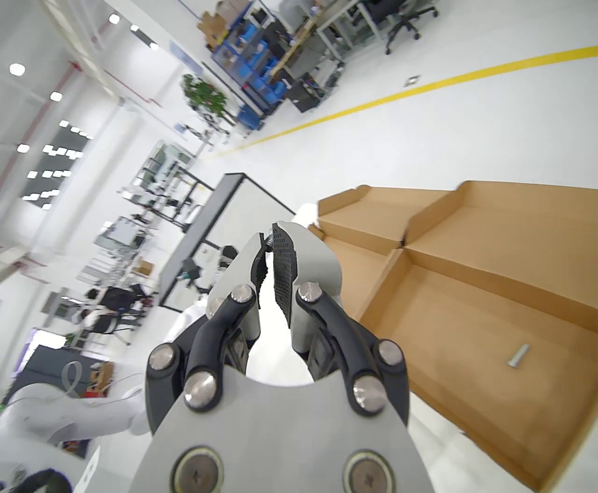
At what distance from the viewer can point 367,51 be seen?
3.002 metres

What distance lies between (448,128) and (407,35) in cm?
188.5

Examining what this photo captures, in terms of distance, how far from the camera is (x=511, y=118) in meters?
1.142

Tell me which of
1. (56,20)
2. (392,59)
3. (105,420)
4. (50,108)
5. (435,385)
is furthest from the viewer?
(50,108)

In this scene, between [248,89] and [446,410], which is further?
[248,89]

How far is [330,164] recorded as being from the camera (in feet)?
7.763

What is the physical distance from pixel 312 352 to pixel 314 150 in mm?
2924

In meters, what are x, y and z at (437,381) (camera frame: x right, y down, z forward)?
(0.250, 0.241, 0.347)

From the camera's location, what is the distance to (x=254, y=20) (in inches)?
138.19

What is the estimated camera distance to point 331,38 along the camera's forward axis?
3.504m

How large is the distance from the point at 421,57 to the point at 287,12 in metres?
2.512

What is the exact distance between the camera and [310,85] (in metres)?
3.348

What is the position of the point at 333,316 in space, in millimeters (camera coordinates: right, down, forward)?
(16, 28, 78)

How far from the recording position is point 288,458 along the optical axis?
1.81 inches

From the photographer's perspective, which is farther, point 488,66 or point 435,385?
point 488,66

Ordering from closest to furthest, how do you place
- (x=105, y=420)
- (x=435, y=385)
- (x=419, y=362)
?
(x=435, y=385), (x=419, y=362), (x=105, y=420)

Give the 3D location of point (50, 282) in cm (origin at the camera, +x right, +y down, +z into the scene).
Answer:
(-525.1, 104.2, 474.3)

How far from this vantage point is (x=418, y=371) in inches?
14.77

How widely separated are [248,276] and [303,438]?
61 mm

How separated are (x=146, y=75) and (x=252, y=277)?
655.2 centimetres

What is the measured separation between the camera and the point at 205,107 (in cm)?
466.5

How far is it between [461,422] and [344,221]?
479 millimetres

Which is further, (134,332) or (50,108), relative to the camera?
(50,108)
